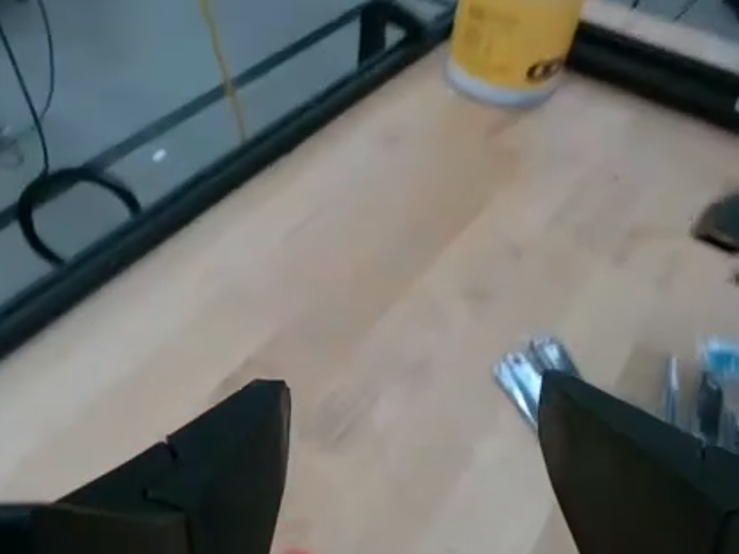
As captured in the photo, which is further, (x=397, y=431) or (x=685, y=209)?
(x=685, y=209)

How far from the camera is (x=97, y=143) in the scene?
1.821 meters

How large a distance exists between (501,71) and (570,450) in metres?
0.475

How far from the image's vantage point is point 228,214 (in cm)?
42.2

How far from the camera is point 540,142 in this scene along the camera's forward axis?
1.646 ft

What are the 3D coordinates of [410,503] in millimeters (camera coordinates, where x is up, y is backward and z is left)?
(-118, -294, -21)

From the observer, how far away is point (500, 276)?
39.9 centimetres

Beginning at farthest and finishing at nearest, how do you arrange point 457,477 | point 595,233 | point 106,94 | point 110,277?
point 106,94
point 595,233
point 110,277
point 457,477

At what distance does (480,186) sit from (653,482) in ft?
1.326

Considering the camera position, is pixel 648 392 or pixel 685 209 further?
pixel 685 209

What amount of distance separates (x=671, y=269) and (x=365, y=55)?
0.376m

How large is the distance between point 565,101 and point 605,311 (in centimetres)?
25.0

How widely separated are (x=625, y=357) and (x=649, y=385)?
0.87 inches

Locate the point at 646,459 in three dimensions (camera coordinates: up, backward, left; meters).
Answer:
(-0.023, -0.071, -0.035)

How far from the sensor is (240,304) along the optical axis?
37.0 centimetres

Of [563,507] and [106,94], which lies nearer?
[563,507]

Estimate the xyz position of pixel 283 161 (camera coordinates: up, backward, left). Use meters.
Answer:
(0.094, -0.465, 0.070)

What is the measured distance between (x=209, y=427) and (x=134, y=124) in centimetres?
203.6

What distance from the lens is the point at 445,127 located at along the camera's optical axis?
1.659 feet

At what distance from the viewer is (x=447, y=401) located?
333mm

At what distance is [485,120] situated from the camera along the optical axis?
0.517 metres

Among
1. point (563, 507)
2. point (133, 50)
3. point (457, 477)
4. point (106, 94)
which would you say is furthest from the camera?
point (133, 50)

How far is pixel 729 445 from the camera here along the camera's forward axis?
0.320 m
